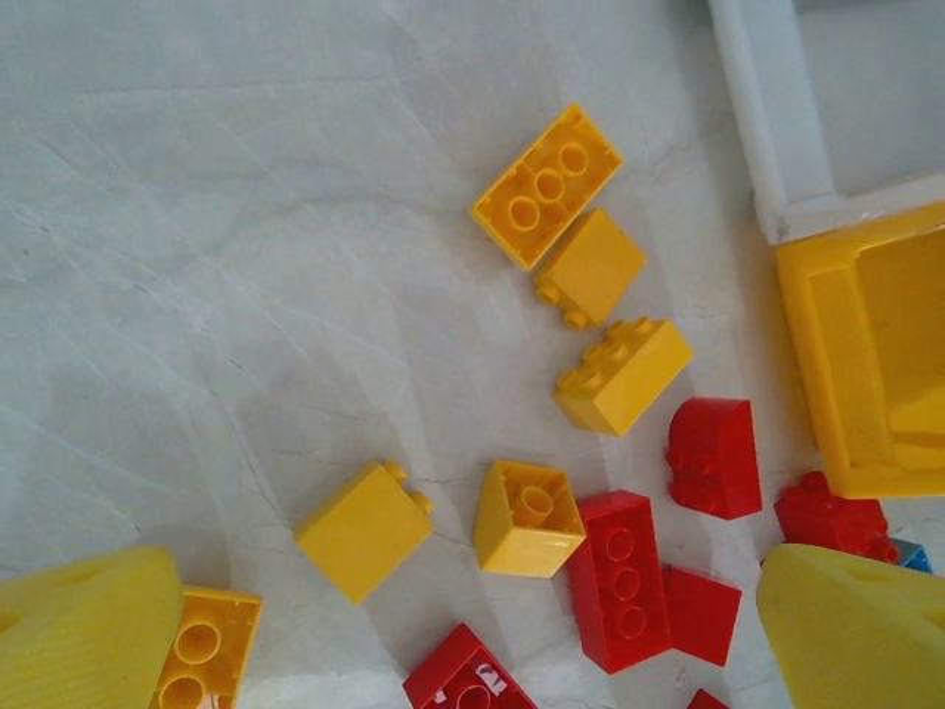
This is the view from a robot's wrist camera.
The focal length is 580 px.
Between the small red lego at (710, 454) and the red two-stud lego at (461, 675), the closer to the fingers is the red two-stud lego.
